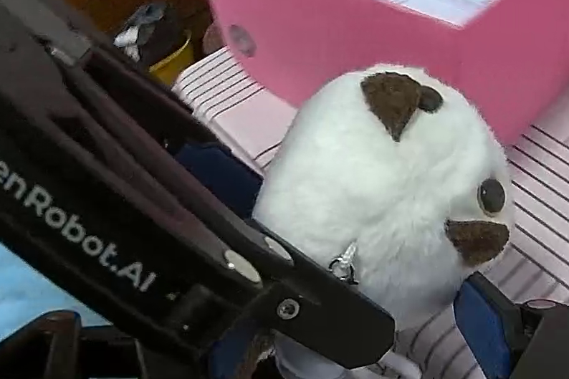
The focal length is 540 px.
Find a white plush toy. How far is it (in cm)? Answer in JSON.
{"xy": [386, 183], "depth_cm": 12.4}
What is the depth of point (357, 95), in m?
0.132
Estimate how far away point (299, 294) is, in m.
0.113
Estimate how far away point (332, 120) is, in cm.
13.0
